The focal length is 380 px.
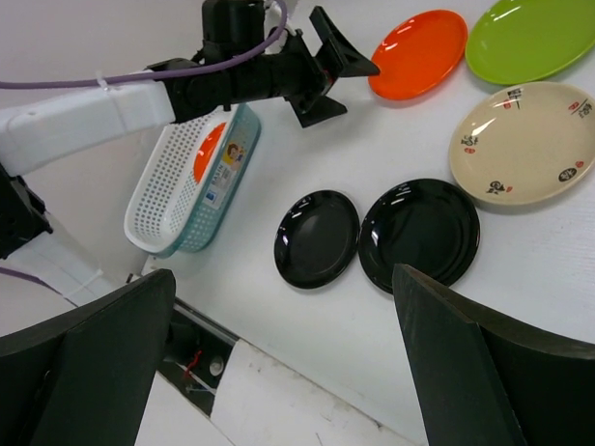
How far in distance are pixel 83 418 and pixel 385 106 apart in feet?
1.846

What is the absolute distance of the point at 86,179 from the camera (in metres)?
0.775

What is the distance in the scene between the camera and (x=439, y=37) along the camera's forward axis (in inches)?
21.51

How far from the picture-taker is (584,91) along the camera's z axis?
0.403 metres

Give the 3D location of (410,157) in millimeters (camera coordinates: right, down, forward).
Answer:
(151, -87, 512)

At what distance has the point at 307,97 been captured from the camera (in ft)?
1.748

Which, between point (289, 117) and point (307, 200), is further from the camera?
point (289, 117)

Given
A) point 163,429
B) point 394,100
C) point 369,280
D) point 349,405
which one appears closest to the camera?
point 349,405

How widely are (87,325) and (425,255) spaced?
16.01 inches

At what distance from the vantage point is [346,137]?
0.600 meters

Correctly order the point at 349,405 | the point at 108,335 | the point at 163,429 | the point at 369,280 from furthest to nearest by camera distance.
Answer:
the point at 163,429 → the point at 369,280 → the point at 349,405 → the point at 108,335

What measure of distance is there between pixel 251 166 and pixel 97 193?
34.2cm

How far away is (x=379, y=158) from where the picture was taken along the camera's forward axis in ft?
1.788

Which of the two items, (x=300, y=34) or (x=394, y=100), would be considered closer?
(x=300, y=34)

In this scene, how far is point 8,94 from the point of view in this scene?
665 millimetres

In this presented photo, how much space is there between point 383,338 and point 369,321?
27mm

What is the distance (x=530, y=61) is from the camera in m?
0.445

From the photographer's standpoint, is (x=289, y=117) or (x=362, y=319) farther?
(x=289, y=117)

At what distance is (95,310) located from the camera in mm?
99

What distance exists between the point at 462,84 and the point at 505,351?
20.15 inches

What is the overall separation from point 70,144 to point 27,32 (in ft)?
1.521

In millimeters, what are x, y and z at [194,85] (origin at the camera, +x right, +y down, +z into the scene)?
(-115, -153, 424)

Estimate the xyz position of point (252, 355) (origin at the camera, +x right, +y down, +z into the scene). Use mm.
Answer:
(-66, 196, 562)
